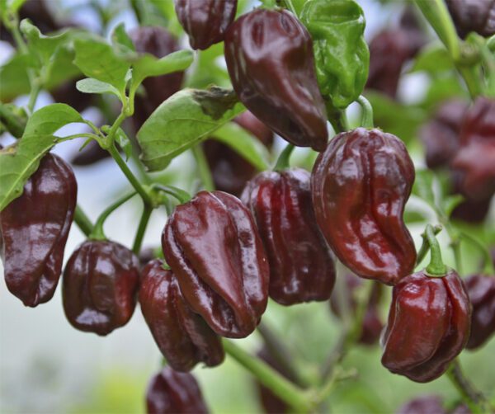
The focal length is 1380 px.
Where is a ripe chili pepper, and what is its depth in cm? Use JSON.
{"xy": [365, 202], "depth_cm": 45.7}
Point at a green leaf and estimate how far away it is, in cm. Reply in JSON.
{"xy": [185, 123], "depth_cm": 47.3}
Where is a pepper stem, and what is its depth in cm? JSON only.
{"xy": [434, 254], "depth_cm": 46.7}
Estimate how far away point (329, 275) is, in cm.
49.1
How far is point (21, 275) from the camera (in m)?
0.474
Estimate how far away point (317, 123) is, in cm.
43.4
